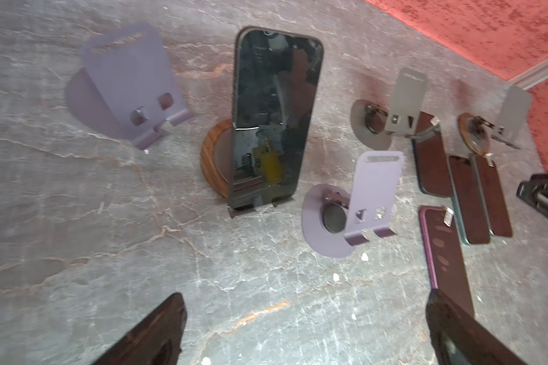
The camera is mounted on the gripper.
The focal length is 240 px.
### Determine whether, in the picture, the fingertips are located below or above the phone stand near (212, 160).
Below.

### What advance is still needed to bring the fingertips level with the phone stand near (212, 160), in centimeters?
16.5cm.

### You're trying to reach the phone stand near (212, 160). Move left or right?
Left.

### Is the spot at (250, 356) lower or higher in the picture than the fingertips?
Lower.

